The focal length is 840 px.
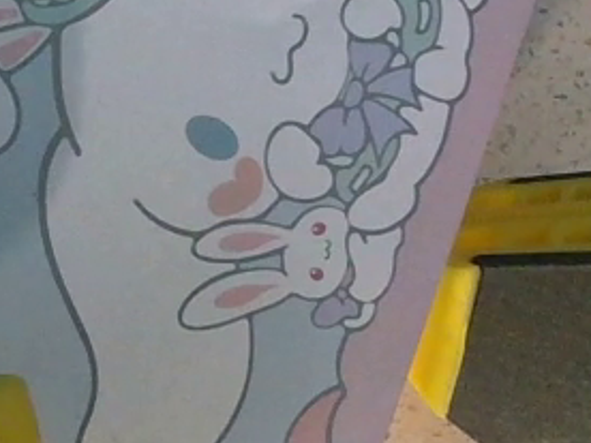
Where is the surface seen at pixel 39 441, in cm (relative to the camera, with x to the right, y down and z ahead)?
(-2.9, 2.5, 10.0)

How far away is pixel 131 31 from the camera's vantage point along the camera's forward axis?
0.361 feet

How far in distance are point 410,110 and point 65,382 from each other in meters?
0.064

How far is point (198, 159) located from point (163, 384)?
0.099 feet

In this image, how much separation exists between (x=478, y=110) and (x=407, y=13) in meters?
0.021

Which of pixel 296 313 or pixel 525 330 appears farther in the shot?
pixel 525 330

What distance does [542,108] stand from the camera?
0.246m

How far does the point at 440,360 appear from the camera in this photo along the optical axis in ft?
0.555

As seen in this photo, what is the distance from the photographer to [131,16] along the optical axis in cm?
11.0

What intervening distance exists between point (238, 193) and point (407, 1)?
0.137 feet

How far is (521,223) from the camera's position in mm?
175

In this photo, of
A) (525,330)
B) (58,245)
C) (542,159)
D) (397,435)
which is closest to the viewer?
(58,245)

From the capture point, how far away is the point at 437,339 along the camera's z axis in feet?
0.550

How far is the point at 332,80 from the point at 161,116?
0.090 feet

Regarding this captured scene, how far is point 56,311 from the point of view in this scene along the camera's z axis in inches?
4.27

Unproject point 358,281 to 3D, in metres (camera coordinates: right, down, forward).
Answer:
(0.010, 0.009, 0.130)

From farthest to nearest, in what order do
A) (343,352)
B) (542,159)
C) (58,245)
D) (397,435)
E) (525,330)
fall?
1. (542,159)
2. (397,435)
3. (525,330)
4. (343,352)
5. (58,245)

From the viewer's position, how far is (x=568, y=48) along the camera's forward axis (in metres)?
0.250

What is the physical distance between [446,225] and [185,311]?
0.046 meters

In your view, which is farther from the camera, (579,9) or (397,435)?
(579,9)

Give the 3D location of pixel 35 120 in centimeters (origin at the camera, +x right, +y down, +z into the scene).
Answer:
(-3.2, -1.3, 10.5)

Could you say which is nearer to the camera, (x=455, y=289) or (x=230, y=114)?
(x=230, y=114)

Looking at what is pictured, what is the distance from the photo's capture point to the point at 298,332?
12.6 centimetres
